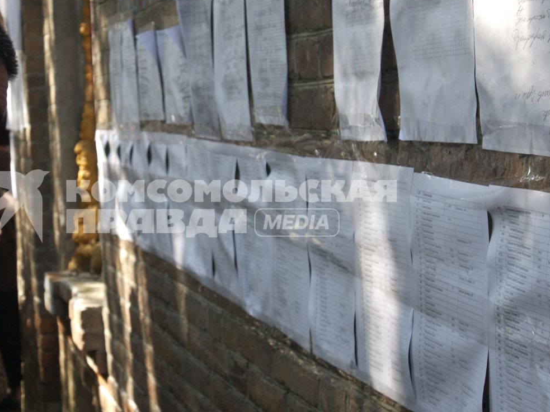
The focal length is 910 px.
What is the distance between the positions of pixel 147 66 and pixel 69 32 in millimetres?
2050

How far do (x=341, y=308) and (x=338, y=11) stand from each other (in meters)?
0.64

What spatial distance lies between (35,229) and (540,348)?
190 inches

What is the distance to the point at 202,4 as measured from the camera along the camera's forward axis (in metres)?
2.73

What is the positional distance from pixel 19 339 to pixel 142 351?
149 inches

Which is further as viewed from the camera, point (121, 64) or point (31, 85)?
point (31, 85)

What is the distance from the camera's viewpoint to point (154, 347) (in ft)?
11.4

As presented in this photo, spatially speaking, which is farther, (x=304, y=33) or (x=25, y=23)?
(x=25, y=23)

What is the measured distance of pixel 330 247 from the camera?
2055 mm

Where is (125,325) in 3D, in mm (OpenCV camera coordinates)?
(-658, 526, 3939)

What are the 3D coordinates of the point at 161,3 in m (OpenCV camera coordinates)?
(-0.39, -0.71, 3.14)

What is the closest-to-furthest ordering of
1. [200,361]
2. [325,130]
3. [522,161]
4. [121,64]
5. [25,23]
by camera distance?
[522,161] < [325,130] < [200,361] < [121,64] < [25,23]

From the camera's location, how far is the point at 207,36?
272 centimetres

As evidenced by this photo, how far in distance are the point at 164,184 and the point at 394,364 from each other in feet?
5.22

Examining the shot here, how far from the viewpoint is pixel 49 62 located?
533cm

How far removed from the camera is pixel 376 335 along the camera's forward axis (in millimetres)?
1869

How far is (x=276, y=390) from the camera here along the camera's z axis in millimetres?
2385

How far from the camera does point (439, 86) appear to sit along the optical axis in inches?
62.1

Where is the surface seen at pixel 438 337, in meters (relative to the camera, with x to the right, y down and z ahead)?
(0.29, 0.23, 1.65)

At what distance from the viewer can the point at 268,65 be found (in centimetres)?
229

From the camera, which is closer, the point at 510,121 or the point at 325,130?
the point at 510,121

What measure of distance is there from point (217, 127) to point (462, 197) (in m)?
1.26

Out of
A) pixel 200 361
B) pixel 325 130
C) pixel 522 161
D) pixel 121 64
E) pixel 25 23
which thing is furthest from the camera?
pixel 25 23
